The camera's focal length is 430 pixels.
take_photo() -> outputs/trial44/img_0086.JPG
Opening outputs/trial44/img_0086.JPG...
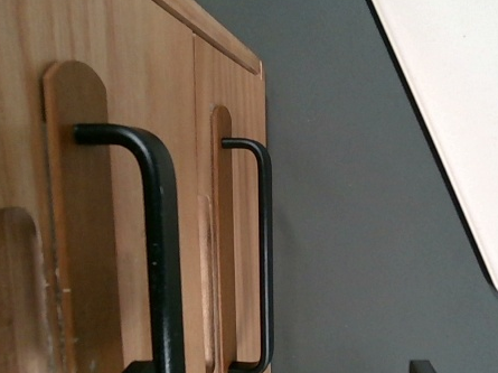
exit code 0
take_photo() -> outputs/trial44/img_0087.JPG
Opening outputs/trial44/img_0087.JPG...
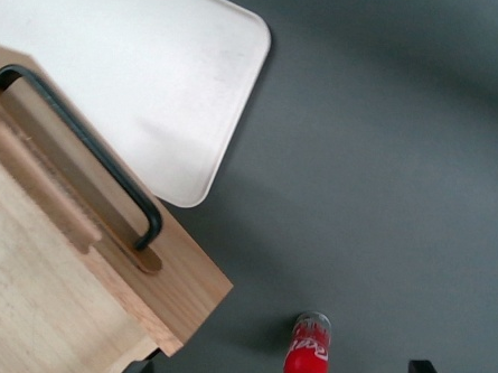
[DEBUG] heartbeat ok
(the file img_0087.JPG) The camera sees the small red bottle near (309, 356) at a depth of 19.6 inches.
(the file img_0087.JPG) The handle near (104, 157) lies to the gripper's left.
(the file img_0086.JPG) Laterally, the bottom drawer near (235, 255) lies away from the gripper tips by 1.6 inches left.
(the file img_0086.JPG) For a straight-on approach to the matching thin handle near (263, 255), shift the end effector 0.7 inches left and 0.5 inches up.
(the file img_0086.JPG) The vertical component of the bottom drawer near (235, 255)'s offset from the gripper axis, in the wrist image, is 0.3 inches up.
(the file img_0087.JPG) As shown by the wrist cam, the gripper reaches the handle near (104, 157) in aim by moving up.
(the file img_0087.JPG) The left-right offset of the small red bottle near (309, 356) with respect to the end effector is 0.6 inches right.
